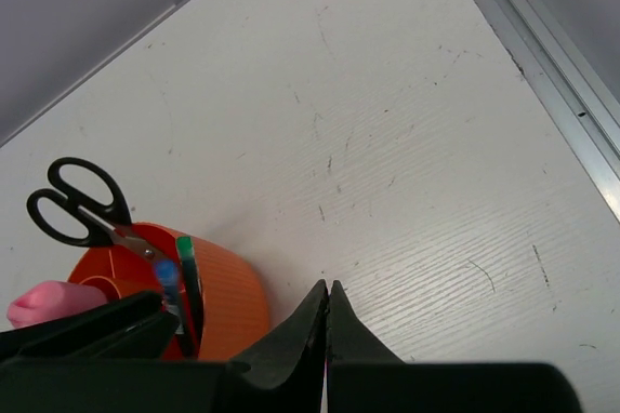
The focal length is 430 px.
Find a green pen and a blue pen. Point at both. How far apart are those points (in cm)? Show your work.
Green pen: at (184, 242), depth ≈ 27.4 cm
Blue pen: at (167, 274), depth ≈ 24.8 cm
Difference in the image plane ≈ 1.8 cm
Depth difference = 27.4 - 24.8 = 2.6 cm
Straight-line distance = sqrt(difference in the image plane^2 + depth difference^2) = sqrt(1.8^2 + 2.6^2) = 3.2 cm
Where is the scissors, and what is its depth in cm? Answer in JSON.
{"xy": [70, 194], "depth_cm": 28.5}
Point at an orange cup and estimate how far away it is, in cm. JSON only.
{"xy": [234, 298], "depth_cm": 29.6}
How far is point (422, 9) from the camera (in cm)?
36.2
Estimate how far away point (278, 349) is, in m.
0.087
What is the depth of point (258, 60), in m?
0.428
